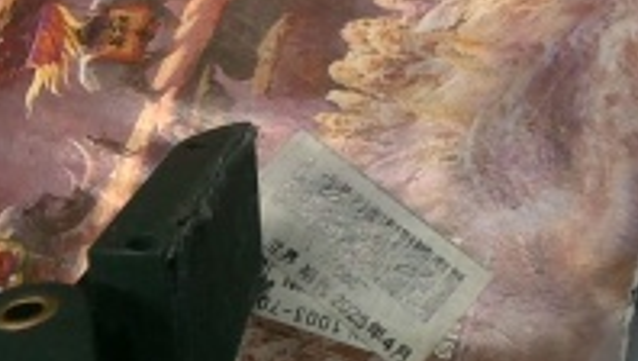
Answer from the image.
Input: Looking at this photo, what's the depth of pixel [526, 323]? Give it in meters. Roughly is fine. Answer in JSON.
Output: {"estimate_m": 0.09}
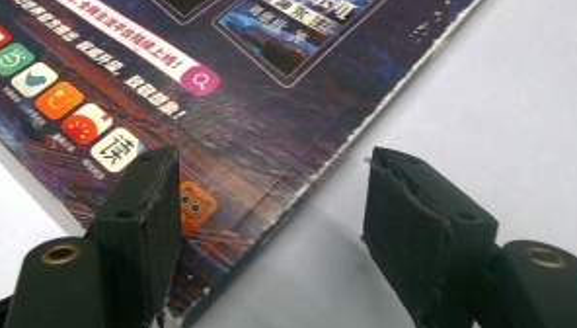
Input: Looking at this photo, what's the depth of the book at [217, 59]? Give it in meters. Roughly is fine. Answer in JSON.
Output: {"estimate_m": 0.13}
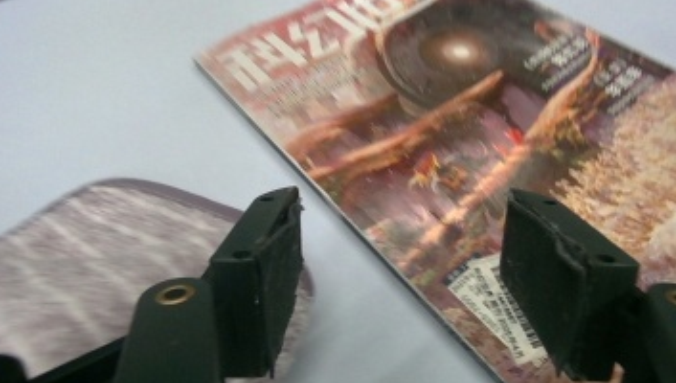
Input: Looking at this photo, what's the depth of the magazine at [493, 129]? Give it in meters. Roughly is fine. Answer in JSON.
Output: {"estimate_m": 0.20}
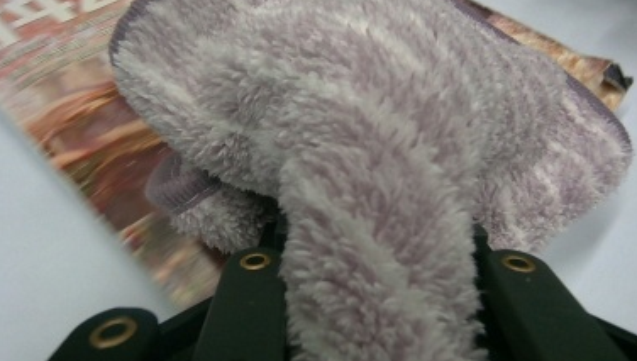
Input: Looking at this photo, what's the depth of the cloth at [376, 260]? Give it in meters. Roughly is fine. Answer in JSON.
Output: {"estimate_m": 0.06}
